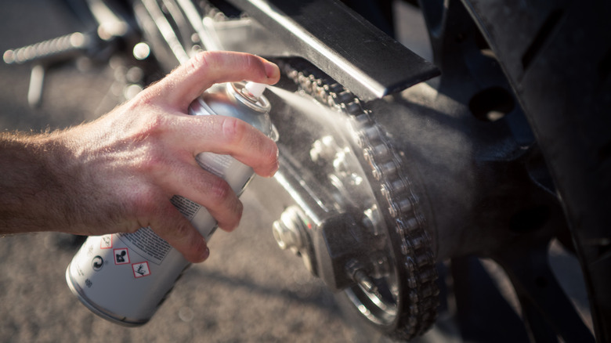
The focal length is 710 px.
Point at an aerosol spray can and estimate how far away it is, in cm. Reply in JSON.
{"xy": [146, 254], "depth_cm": 47.5}
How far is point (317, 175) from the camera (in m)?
0.52
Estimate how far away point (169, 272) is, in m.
0.49
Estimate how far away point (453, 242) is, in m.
0.49
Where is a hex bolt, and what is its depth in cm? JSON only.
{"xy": [289, 230], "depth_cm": 50.2}
